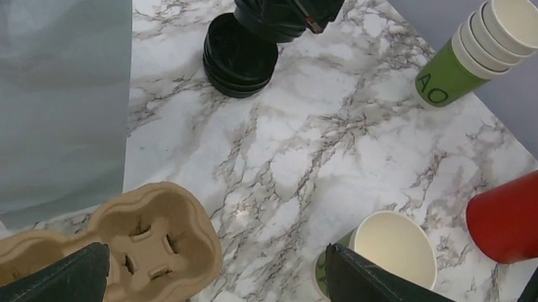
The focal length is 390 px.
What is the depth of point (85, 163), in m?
0.303
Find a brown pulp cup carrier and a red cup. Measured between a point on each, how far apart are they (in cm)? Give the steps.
Brown pulp cup carrier: pixel (152, 249), depth ≈ 36.7 cm
Red cup: pixel (509, 219), depth ≈ 48.1 cm
Gap across the image ≈ 42.7 cm
Depth gap = 48.1 − 36.7 = 11.4 cm
Straight-line distance = √(gap across the image² + depth gap²) = √(42.7² + 11.4²) = 44.2 cm
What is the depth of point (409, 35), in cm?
64.5
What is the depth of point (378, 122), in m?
0.554
